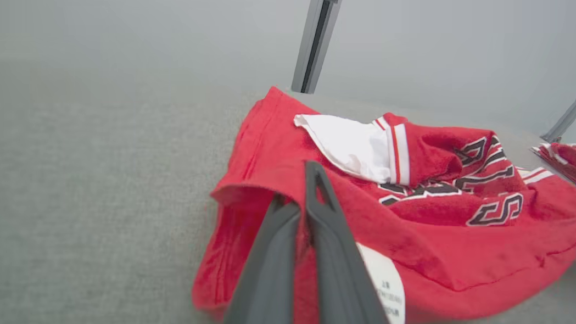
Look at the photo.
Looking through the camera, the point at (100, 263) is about 157 mm away.
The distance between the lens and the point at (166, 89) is 329 mm.
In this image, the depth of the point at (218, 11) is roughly 580 mm.
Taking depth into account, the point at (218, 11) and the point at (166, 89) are 347 mm apart.
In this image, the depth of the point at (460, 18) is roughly 664 mm.
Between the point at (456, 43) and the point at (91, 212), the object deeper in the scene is the point at (456, 43).
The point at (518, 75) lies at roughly 798 mm from the camera.
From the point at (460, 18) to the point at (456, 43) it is 66 mm.
